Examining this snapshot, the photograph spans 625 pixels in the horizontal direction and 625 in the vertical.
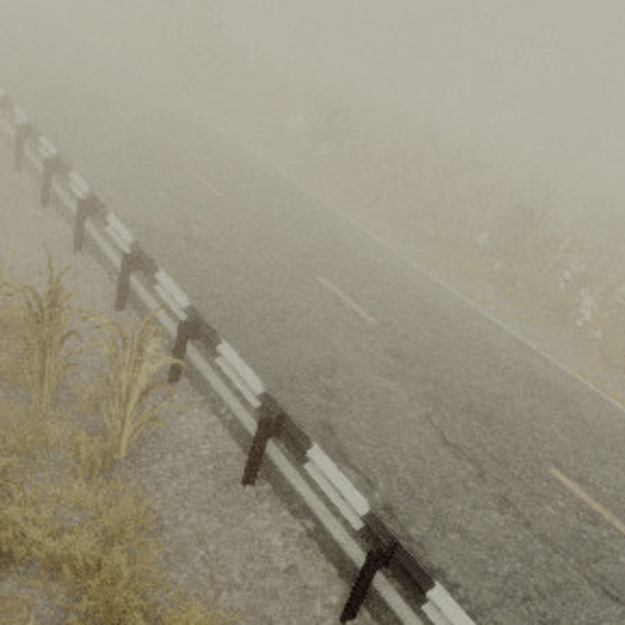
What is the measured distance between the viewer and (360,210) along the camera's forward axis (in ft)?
65.4

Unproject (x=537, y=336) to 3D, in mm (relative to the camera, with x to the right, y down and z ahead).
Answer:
(4664, 570, 14324)

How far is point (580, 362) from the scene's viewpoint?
14.0 meters

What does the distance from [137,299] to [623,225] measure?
18595mm

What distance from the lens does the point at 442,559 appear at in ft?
22.1

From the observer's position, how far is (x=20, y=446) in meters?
6.72

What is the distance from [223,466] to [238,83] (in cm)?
2437

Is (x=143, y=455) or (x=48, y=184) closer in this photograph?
(x=143, y=455)

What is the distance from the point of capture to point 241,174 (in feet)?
61.3

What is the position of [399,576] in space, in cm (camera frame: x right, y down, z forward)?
(75, 229, 568)

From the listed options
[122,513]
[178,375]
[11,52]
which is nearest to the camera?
[122,513]

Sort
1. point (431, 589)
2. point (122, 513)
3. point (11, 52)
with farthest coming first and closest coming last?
point (11, 52)
point (122, 513)
point (431, 589)

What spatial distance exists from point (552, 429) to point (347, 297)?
14.3 ft

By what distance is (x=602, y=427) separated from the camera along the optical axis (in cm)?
1079

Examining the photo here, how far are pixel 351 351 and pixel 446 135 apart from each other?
33.9m

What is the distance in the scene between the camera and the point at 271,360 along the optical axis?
9.72 meters

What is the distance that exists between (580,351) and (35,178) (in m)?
11.5

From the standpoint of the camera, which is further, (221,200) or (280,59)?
(280,59)

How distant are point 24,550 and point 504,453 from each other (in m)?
6.08

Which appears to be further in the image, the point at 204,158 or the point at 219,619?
the point at 204,158

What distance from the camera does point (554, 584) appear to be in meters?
6.79

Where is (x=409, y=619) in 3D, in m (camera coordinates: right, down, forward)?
(0.89, 2.81, 5.92)

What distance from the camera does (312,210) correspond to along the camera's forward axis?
694 inches
